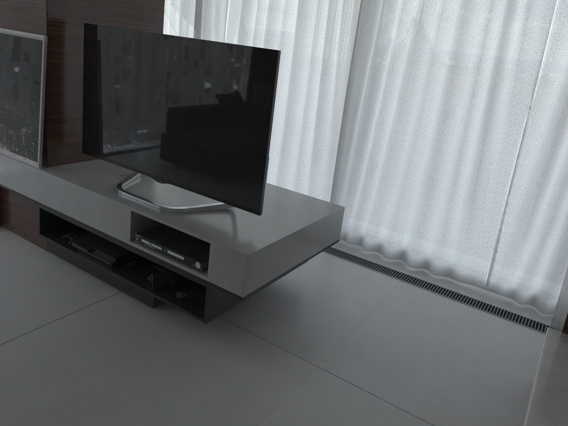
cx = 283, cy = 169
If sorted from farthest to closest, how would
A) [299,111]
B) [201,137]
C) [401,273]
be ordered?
[299,111] > [401,273] > [201,137]

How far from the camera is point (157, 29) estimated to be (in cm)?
309

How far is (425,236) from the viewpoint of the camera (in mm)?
3107

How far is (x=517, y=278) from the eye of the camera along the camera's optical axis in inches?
113

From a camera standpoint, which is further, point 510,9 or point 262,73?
point 510,9

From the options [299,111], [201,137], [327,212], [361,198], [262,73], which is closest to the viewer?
[262,73]

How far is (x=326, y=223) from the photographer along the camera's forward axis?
98.1 inches

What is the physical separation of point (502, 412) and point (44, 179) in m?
2.44

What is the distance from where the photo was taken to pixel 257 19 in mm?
3569

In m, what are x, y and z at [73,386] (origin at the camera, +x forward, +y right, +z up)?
(1.83, -0.78, -0.81)

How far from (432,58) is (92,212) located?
208 centimetres

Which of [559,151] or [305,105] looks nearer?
[559,151]

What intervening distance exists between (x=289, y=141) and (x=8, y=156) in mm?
1801

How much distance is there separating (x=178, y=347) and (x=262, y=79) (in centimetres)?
120

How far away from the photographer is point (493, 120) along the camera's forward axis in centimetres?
279

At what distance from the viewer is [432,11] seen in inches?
114

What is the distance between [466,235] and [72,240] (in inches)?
88.9

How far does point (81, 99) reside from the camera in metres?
2.76

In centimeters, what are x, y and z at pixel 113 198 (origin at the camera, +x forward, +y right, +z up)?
(234, -82, -14)

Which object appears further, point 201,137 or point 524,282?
point 524,282

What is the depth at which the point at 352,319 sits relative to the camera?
2506 millimetres

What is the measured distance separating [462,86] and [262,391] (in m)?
2.01

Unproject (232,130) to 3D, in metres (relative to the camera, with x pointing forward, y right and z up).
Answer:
(2.13, -0.22, 0.17)
